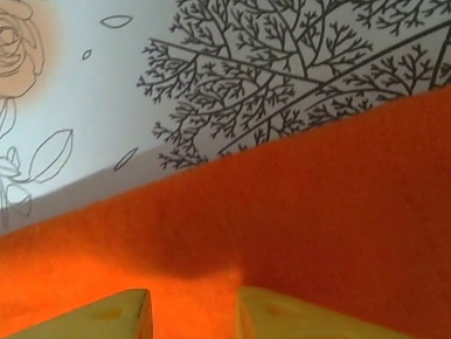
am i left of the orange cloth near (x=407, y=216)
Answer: yep
